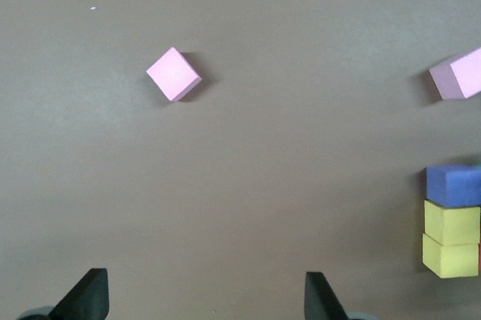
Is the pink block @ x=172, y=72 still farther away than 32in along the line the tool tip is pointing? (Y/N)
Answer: N
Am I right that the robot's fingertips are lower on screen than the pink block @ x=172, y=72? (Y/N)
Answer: Y
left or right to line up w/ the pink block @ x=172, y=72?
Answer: left
